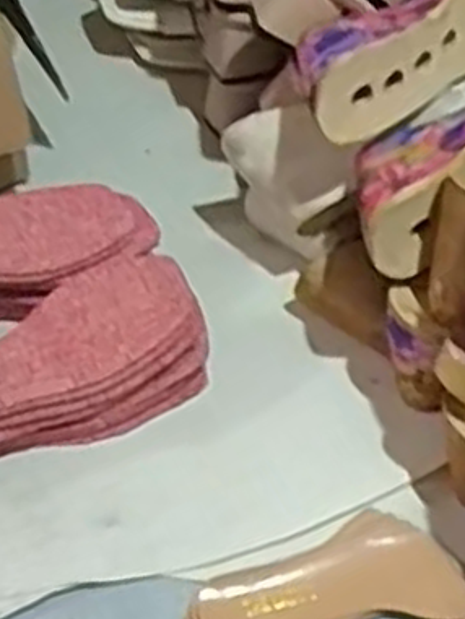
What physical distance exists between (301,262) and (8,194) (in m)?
0.224

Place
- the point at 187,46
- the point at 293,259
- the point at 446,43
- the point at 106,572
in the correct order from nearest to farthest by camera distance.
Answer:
the point at 106,572 → the point at 446,43 → the point at 293,259 → the point at 187,46

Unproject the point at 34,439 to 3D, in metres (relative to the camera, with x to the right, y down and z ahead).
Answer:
(-0.130, 0.086, 0.710)

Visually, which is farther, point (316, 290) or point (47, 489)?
point (316, 290)

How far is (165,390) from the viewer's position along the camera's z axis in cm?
74.1

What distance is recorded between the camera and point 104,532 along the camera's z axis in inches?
27.07

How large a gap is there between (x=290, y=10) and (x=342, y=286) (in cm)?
19.3

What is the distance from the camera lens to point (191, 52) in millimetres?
967

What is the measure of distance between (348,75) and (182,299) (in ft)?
0.581

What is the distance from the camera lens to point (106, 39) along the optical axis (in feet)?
3.213

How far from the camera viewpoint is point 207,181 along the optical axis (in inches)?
35.82

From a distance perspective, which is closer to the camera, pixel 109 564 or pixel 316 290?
pixel 109 564

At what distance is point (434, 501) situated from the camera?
711 millimetres

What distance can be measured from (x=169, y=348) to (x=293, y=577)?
0.553 ft

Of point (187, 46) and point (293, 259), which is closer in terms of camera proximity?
point (293, 259)

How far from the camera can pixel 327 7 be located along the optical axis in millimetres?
765

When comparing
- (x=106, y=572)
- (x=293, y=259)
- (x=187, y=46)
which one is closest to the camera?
(x=106, y=572)

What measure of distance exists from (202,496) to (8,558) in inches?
5.13

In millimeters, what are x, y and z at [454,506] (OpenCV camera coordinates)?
(139, 125, 708)

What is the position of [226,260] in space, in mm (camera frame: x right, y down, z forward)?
(-5, -37, 839)

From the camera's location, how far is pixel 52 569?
66.6 centimetres

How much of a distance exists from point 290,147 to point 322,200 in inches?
1.72

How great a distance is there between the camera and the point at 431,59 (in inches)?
28.71
